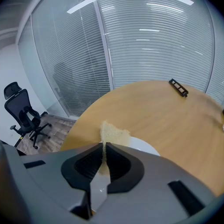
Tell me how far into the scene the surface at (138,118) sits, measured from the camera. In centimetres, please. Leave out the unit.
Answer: 19.0
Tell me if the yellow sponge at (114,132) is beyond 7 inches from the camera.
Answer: Nope.
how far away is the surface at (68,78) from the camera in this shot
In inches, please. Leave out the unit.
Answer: 27.8
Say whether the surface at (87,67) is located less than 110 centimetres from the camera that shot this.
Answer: Yep.
